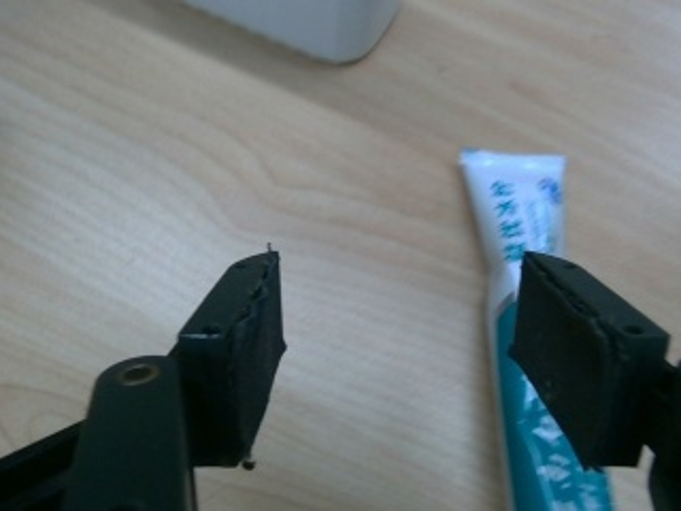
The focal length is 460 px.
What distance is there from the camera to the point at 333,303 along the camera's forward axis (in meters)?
0.181

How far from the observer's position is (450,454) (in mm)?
161

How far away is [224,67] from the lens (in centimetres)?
22.3

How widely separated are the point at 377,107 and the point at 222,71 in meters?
0.076

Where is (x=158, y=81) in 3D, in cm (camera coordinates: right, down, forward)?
(-8.4, -8.1, 21.8)

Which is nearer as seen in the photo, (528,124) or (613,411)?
(613,411)

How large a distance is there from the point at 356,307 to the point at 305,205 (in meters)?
0.049

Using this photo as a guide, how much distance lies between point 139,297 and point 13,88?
0.399 feet

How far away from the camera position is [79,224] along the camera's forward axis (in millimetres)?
190

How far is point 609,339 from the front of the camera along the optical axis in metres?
0.069

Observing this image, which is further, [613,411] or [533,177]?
[533,177]

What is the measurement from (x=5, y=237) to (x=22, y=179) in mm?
26

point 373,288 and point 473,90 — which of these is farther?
point 473,90

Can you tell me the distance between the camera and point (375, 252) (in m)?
0.189

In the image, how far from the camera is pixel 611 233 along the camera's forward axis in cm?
19.7

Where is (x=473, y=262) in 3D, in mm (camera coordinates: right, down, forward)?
(55, 3, 190)

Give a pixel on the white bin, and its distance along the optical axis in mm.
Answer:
[305, 22], 204 mm

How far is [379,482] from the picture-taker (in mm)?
157
